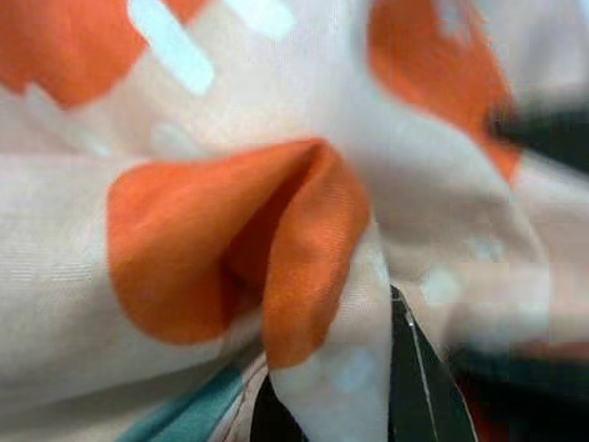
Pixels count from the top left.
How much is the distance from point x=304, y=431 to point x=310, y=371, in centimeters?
approximately 0.7 cm

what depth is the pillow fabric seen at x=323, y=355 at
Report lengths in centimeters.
approximately 6.3 cm

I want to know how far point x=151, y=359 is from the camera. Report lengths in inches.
approximately 2.8 in

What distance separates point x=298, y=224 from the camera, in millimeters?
approximately 67 mm

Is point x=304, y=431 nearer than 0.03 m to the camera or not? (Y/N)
N

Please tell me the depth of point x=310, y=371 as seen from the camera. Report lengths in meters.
approximately 0.062 m

